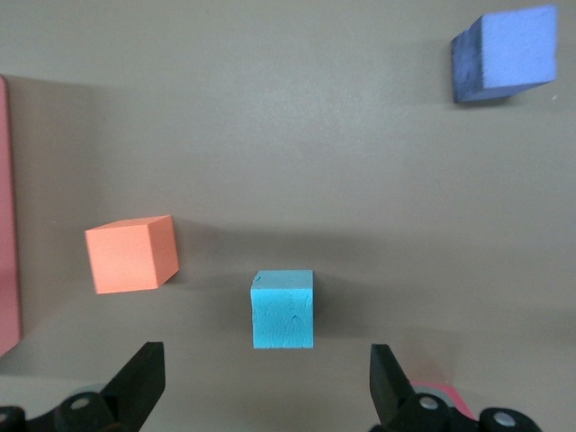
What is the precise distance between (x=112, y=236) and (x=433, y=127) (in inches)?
13.00

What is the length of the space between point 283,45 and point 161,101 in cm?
13.7

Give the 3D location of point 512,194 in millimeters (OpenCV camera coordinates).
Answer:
(232, -26, 362)

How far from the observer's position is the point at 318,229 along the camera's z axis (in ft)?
1.23

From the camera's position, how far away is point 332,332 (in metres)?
0.39

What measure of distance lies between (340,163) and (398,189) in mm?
66

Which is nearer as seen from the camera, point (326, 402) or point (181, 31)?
point (181, 31)

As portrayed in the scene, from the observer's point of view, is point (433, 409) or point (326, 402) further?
point (326, 402)

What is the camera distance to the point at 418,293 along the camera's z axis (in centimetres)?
38.2

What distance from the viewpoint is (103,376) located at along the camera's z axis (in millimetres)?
410

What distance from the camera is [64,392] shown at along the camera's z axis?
414 mm

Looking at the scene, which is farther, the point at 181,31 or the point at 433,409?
the point at 181,31

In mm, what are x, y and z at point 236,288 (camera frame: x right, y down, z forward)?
(-61, 76, 388)

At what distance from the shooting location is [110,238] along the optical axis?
32.1cm

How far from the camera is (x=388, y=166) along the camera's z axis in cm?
36.2

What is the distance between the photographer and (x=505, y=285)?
377 mm

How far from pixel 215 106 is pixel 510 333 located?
0.41 m

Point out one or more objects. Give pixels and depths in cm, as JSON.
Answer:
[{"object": "blue block", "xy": [283, 309], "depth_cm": 32.5}]
